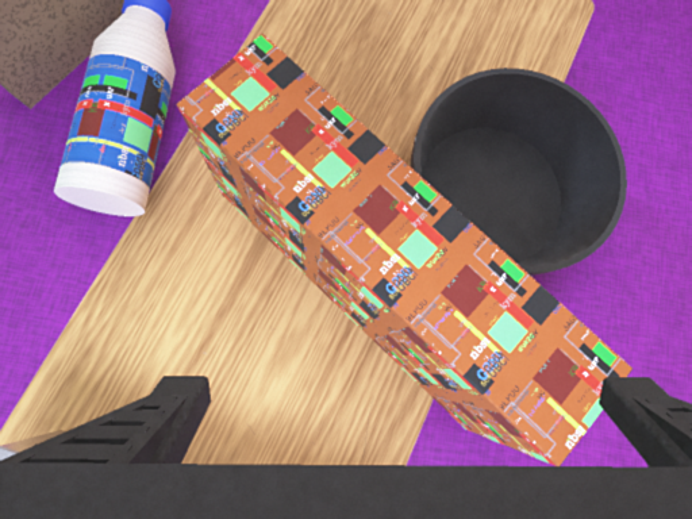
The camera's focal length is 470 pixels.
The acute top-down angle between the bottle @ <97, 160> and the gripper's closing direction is 84°.
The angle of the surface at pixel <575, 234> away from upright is 14°.
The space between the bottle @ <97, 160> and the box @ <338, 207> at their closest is 4.2 centimeters.
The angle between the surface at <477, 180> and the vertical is 90°.
